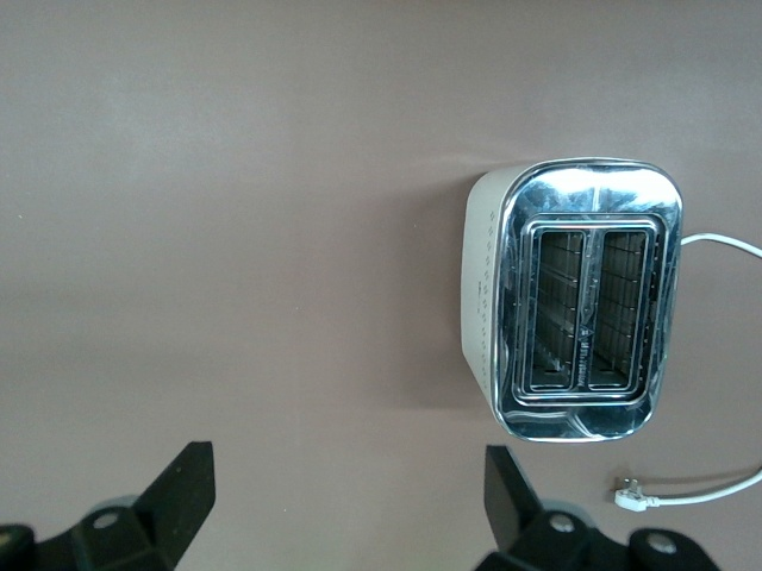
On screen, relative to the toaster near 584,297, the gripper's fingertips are lower.
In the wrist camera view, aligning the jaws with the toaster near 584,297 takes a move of 18.1 cm to the right and 2.5 cm up.
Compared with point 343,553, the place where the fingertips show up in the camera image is higher.
